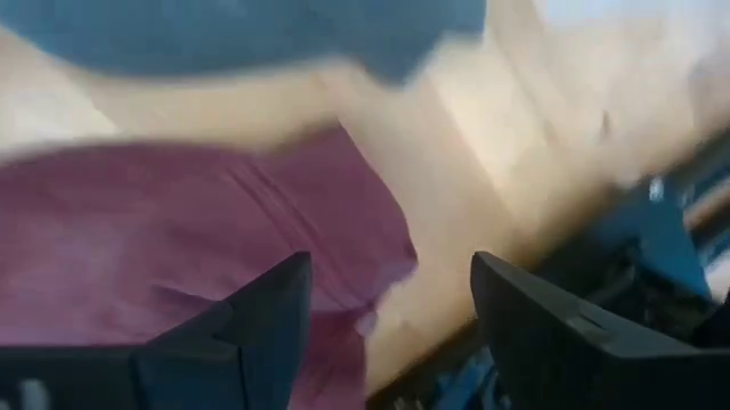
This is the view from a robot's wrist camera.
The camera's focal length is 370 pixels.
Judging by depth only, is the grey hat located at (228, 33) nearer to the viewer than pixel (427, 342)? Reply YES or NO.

YES.

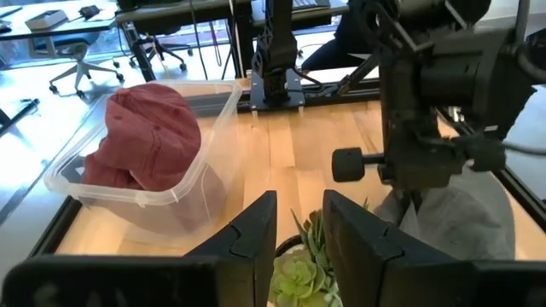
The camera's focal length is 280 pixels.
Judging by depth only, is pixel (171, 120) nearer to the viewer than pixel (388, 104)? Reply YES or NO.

NO.

